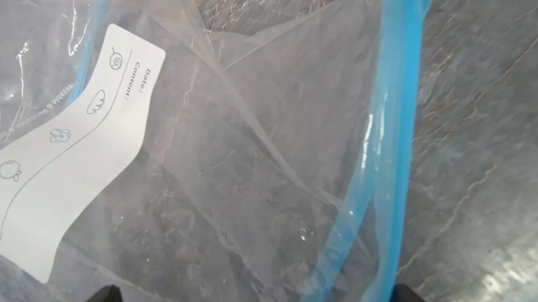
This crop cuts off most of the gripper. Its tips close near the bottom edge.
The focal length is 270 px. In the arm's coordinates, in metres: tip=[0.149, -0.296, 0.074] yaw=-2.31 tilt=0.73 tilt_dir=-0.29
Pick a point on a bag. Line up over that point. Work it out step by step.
Bag: at (245, 141)
Where the gripper would land: (287, 264)
Offset right in the picture ≈ -0.023 m
Offset up in the picture ≈ 0.065 m
Picture right, in the arm's axes = (cos(yaw), sin(yaw)) = (cos(-2.31), sin(-2.31)) = (-0.674, -0.739)
Picture up, in the arm's axes = (-sin(yaw), cos(yaw)) = (0.739, -0.674)
Move = offset right · picture right + offset up · picture up = -0.023 · (-0.674, -0.739) + 0.065 · (0.739, -0.674) = (0.064, -0.027) m
New position = tip + move = (0.149, -0.296) + (0.064, -0.027) = (0.213, -0.323) m
Length of the move = √(0.064² + (-0.027)²) = 0.069 m
Lined up already (within 0.02 m)? 0.069 ≥ 0.02, so no
